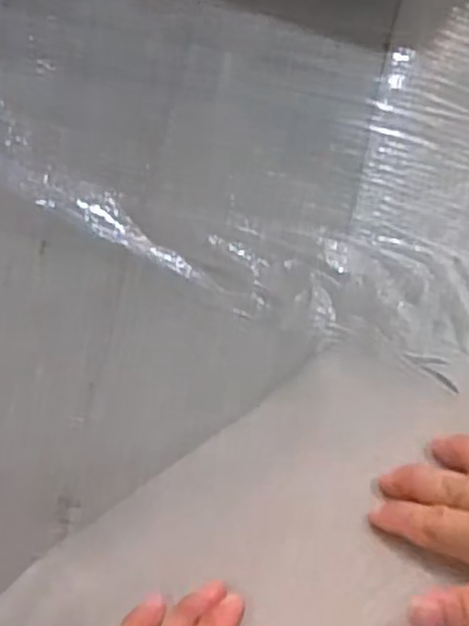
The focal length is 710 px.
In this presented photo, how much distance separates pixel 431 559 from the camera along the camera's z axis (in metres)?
0.384

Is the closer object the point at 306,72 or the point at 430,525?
the point at 430,525

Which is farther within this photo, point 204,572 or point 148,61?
point 148,61

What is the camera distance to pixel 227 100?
561 mm

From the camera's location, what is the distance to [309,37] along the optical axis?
1.854 ft

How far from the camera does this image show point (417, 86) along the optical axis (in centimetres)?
56.1

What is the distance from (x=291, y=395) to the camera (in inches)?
20.64

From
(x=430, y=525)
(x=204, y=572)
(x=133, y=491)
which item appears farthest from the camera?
(x=133, y=491)

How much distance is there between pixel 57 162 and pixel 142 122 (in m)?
0.074

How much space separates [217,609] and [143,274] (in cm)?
24.3

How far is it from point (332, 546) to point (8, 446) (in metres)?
0.253

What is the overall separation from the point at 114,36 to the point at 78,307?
8.64 inches

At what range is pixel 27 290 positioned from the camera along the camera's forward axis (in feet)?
1.792

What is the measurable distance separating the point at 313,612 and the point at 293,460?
10.9 cm

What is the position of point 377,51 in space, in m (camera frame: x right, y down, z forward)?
(0.112, -0.205, 0.555)

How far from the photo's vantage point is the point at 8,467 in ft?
1.737

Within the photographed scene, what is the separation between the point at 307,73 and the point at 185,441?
30.0 cm

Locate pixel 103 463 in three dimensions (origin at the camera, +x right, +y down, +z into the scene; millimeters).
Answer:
(-96, 110, 526)

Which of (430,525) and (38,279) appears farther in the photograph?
(38,279)

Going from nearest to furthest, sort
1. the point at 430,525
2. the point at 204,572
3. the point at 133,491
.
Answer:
the point at 430,525 < the point at 204,572 < the point at 133,491

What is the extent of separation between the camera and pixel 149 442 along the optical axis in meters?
0.527

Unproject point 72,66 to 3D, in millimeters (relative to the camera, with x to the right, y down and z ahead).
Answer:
(-128, -194, 556)

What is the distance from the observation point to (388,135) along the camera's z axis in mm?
558
